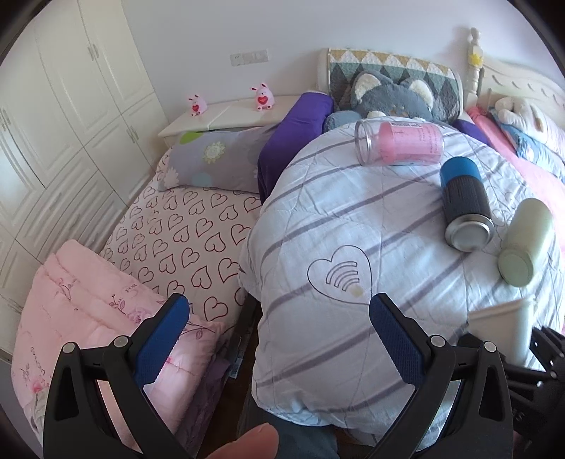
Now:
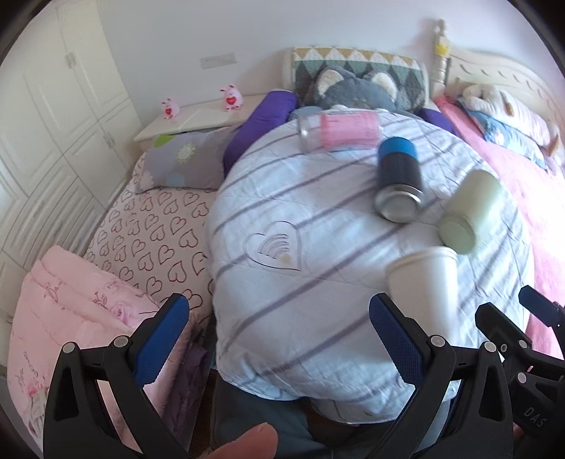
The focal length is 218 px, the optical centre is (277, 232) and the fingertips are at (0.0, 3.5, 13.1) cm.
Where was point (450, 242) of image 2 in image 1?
[509, 275]
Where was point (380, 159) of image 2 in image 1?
[445, 180]
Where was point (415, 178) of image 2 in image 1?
[487, 206]
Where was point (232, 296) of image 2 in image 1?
[294, 333]
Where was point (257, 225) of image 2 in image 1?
[323, 248]
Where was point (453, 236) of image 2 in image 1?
[514, 270]
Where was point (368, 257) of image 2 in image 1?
[439, 290]
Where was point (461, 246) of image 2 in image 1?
[519, 280]
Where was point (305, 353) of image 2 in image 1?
[374, 396]
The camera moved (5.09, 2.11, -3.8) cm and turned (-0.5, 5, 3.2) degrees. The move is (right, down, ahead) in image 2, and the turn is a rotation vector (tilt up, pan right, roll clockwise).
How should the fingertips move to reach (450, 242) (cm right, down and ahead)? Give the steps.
Match in image 1: (509, 275)
Lens distortion: too large to triangulate
Depth by eye: about 20.1 cm
Right of the camera: about 20.9 cm
Down from the camera: about 1.3 cm
Offset = (right, down, depth) - fingertips = (20.9, 1.3, 20.1) - (0.0, 3.5, 13.1) = (20.9, -2.2, 7.0) cm
Between the fingers? no
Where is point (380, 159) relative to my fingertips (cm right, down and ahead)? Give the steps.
Match in image 1: (445, 180)
Lens distortion: too large to triangulate
Depth by eye: about 25.3 cm
Right of the camera: about 13.5 cm
Down from the camera: about -9.6 cm
Offset = (right, down, depth) - fingertips = (13.5, -9.6, 25.3) - (0.0, 3.5, 13.1) = (13.5, -13.1, 12.2) cm
Between the fingers? no
